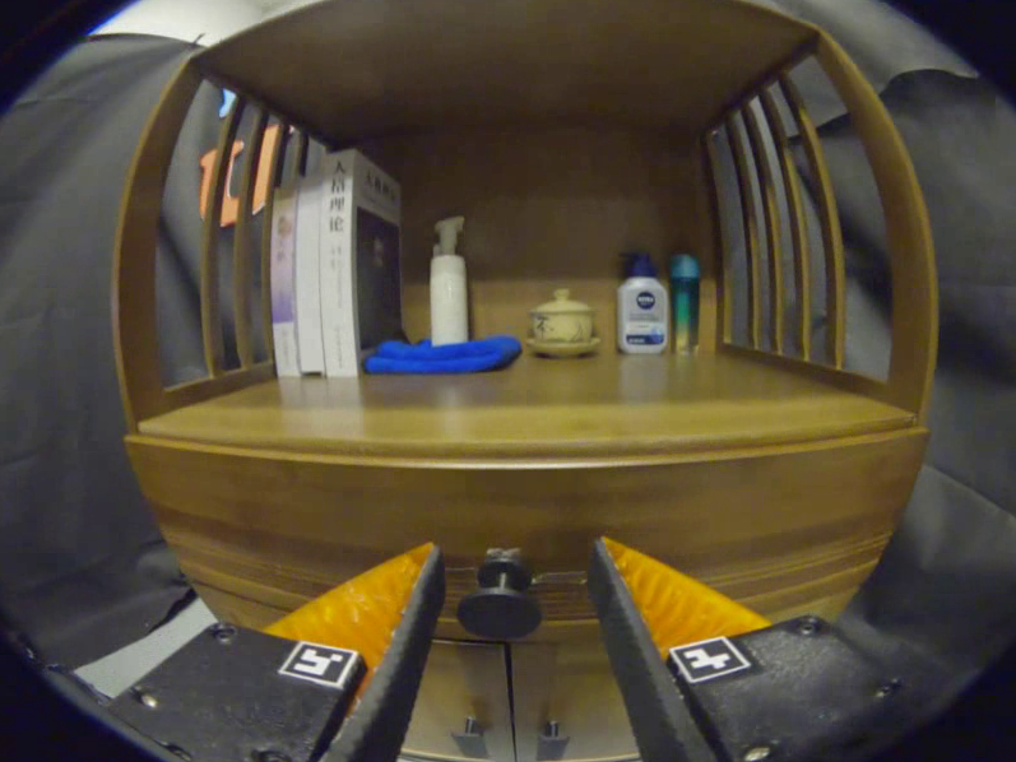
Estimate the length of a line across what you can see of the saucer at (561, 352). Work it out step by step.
True span ≈ 8.0 cm
Edges: (527, 347), (598, 347)
Span in pixels = 598 − 527 = 71 px
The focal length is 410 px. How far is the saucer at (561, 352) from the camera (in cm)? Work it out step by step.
Depth = focal length × true span ÷ span in pixels = 410 × 8.0 ÷ 71 = 46.2 cm
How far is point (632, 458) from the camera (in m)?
0.176
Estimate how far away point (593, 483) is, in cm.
17.4
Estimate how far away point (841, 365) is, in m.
0.262
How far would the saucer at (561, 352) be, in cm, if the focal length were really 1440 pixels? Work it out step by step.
Depth = focal length × true span ÷ span in pixels = 1440 × 8.0 ÷ 71 = 162.3 cm
